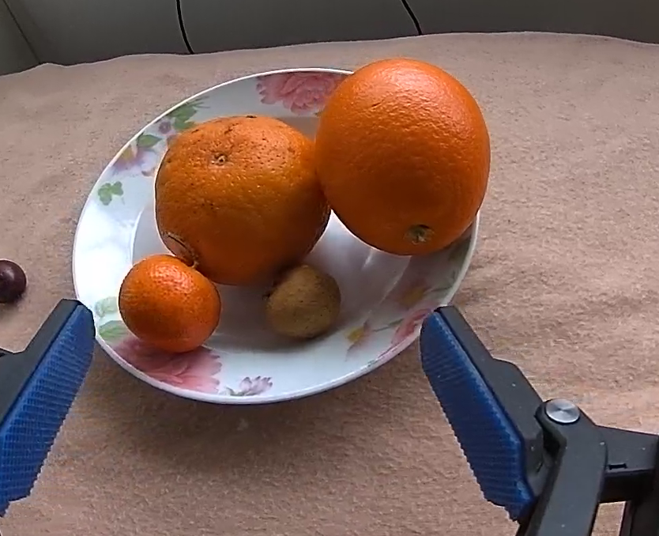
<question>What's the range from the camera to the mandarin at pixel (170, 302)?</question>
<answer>Approx. 15.5 cm</answer>
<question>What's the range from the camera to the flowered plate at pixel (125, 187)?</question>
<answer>Approx. 22.6 cm</answer>
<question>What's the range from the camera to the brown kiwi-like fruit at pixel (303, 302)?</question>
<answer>Approx. 17.3 cm</answer>
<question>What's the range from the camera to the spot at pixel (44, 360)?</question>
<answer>Approx. 8.5 cm</answer>
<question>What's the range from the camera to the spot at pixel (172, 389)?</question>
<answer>Approx. 15.7 cm</answer>
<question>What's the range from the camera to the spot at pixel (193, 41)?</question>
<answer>Approx. 46.9 cm</answer>
